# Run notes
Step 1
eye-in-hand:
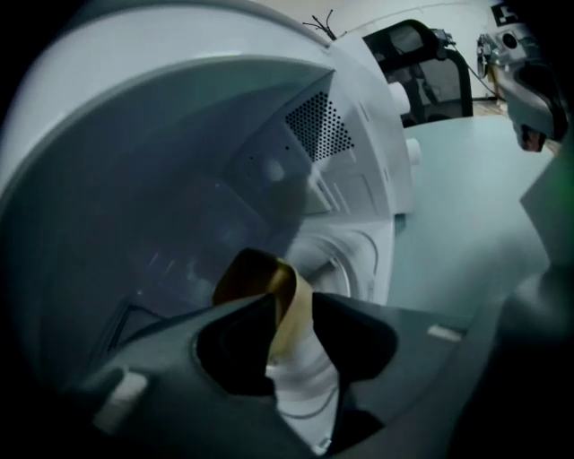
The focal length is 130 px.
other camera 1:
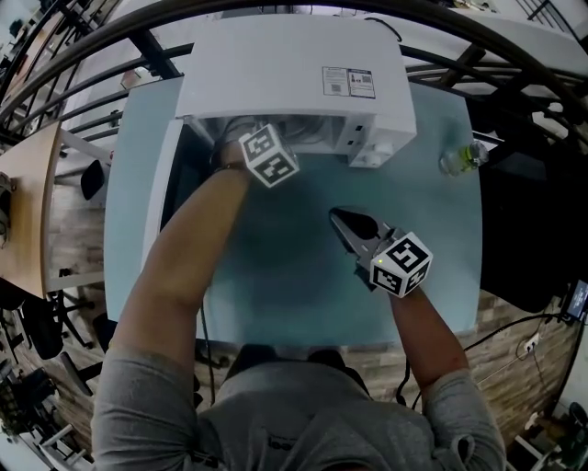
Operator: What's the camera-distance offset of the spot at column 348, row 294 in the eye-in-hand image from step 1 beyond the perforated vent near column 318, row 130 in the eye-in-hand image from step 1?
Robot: Around 2.2 centimetres.
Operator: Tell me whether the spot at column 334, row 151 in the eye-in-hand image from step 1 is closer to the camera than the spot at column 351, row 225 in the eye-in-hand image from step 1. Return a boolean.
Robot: True
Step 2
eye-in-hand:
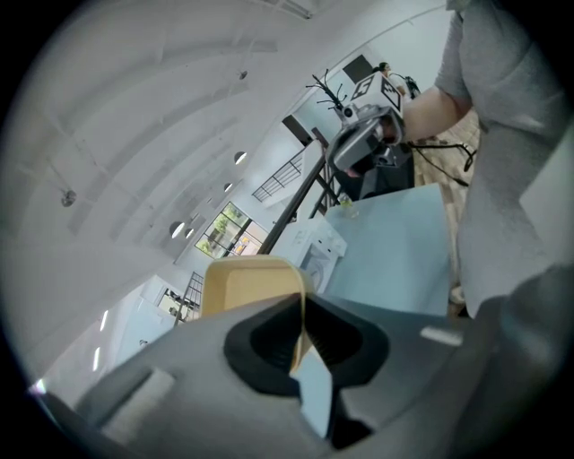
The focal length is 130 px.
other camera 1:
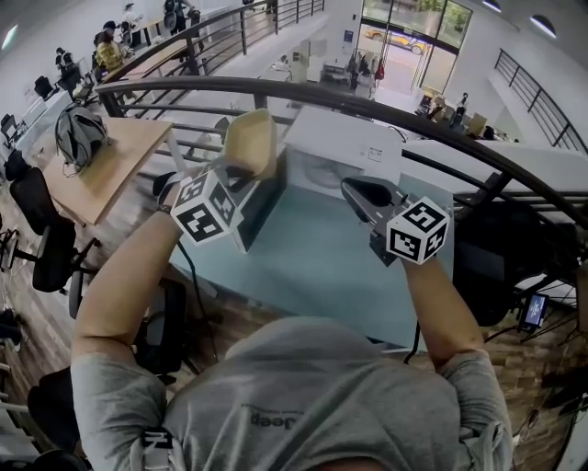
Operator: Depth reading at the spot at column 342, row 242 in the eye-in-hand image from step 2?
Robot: Around 69.0 centimetres.
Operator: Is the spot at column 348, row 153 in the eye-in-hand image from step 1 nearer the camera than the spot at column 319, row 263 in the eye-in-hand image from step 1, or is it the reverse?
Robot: The spot at column 348, row 153 in the eye-in-hand image from step 1.
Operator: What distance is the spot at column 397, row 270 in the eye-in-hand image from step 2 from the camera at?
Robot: Around 44.7 centimetres.
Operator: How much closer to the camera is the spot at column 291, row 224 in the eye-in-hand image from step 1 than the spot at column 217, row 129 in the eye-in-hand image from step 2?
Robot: 309.9 centimetres.
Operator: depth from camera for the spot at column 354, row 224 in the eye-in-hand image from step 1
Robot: Around 18.8 centimetres.
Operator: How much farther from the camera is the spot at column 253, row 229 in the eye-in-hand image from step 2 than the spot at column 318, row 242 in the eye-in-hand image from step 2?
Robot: Around 663.0 centimetres.
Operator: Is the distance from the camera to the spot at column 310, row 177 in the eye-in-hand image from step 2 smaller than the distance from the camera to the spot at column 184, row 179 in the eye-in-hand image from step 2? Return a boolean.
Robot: True
